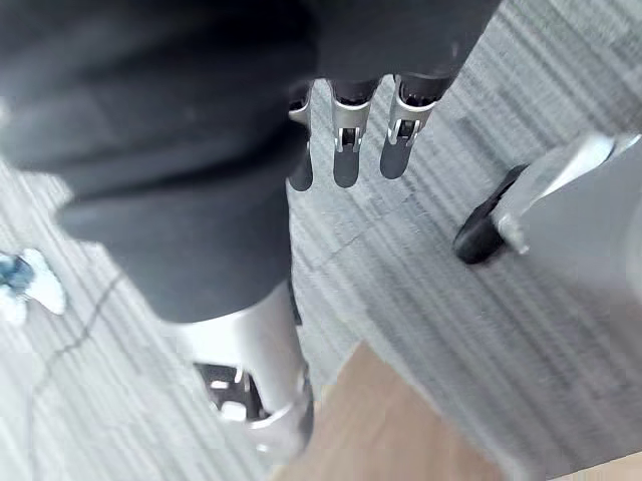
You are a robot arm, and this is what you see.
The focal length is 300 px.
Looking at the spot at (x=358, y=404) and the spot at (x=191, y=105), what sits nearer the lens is the spot at (x=191, y=105).
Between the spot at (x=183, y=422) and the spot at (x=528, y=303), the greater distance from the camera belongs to the spot at (x=183, y=422).
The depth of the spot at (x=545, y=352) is 53.6 centimetres.
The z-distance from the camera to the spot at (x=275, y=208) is 6.5 centimetres.
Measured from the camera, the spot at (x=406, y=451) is 50.8 centimetres away.
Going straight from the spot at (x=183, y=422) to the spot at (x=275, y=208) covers 102.9 centimetres.
